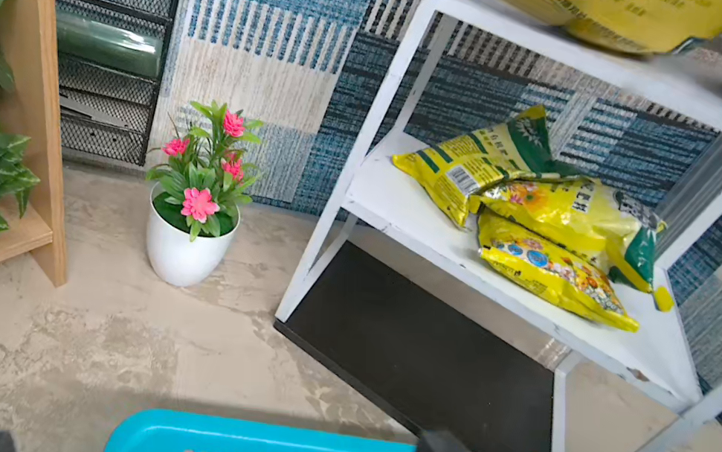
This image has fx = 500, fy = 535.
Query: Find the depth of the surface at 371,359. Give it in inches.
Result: Estimated at 22.5 in.
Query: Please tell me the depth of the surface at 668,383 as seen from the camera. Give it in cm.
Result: The camera is 44.4 cm from the surface at 668,383.
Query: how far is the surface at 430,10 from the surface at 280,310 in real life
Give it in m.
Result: It comes to 0.317 m.
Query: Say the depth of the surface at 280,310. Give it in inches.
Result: The surface at 280,310 sits about 21.4 in away.
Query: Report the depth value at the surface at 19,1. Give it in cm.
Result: 28.7 cm.
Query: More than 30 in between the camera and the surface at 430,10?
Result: no
